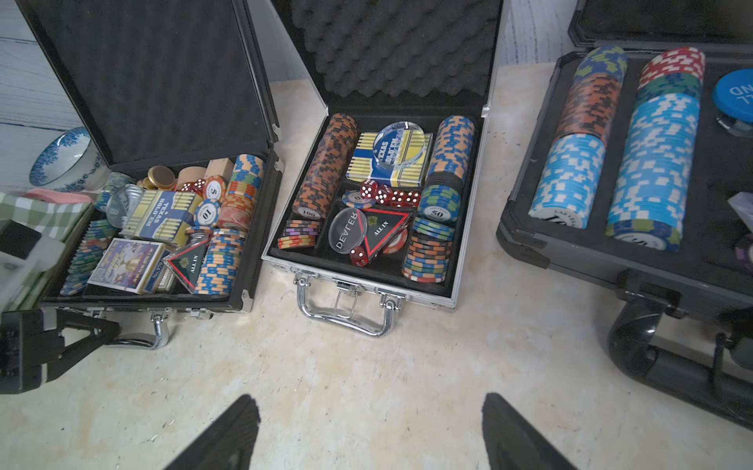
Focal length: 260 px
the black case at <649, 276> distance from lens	177 mm
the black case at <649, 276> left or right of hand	right
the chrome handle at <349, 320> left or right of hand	left
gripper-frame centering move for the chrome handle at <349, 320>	left: 24 mm, down: 90 mm
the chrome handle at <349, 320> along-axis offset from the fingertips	139 mm
